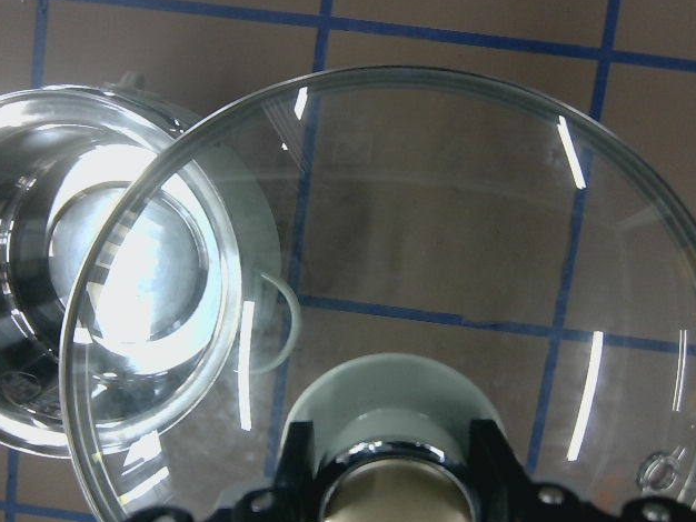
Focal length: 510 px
Camera-to-pixel 125,152 range (millimeters)? -> 391 mm
So how far away from us is pixel 633,129 in this picture (millimeters)? -> 423 mm
pixel 163,11 or pixel 150,188 nearer to camera -> pixel 150,188
Pixel 686,218 is less than 300 mm from camera, true? Yes or no? -> yes
How far is pixel 7,317 to pixel 580,10 (millimeters)? -> 520 mm
Give the depth of pixel 580,10 relative to the camera. In millimeters, please. -> 415 mm
what depth is pixel 7,317 at
In millimeters, please. -> 404 mm
